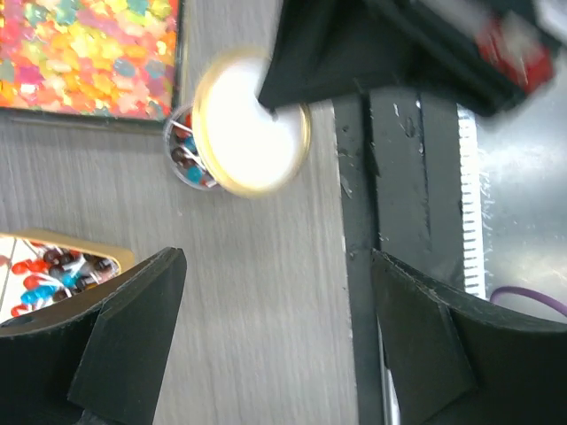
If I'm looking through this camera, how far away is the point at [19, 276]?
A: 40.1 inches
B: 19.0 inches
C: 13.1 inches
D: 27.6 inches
C

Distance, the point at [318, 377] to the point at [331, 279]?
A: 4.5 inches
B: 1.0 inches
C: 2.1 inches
A

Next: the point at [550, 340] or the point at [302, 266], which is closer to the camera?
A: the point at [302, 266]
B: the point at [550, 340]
B

